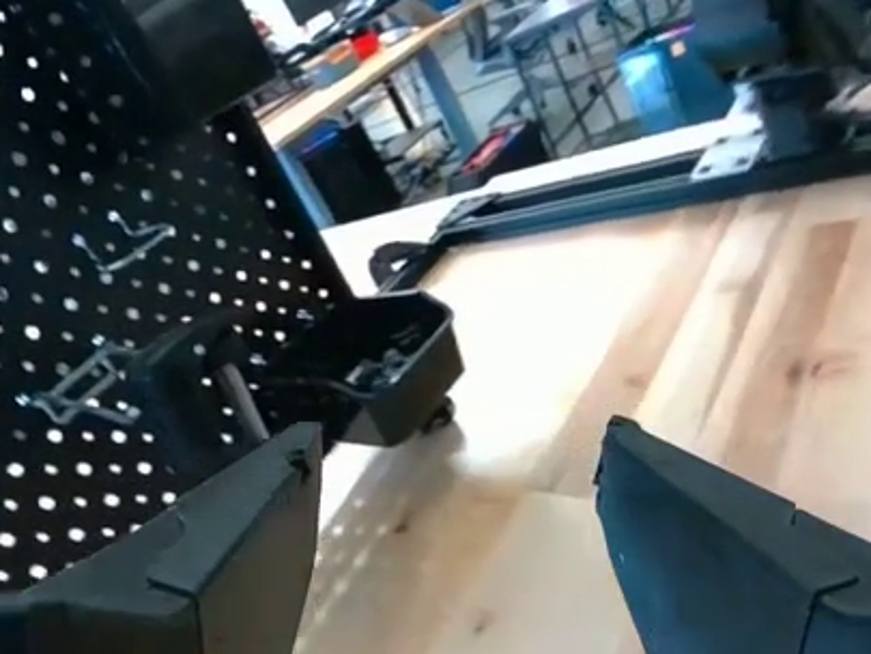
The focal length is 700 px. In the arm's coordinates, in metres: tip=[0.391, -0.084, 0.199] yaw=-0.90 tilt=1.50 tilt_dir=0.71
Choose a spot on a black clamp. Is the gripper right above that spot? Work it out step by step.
Black clamp: at (368, 362)
Spot straight below the gripper: below the picture
Error right in the picture ≈ -0.106 m
Error up in the picture ≈ 0.350 m
Picture right, in the arm's axes = (cos(yaw), sin(yaw)) = (cos(-0.90), sin(-0.90)) = (0.622, -0.783)
Picture up, in the arm's axes = (-sin(yaw), cos(yaw)) = (0.783, 0.622)
Move = error right × picture right + error up × picture up = -0.106 × (0.622, -0.783) + 0.350 × (0.783, 0.622) = (0.208, 0.301) m
New position = tip + move = (0.391, -0.084) + (0.208, 0.301) = (0.599, 0.217) m
Distance to move = √(0.208² + 0.301²) = 0.366 m
Lined up (within 0.02 m)? 0.366 ≥ 0.02, so no
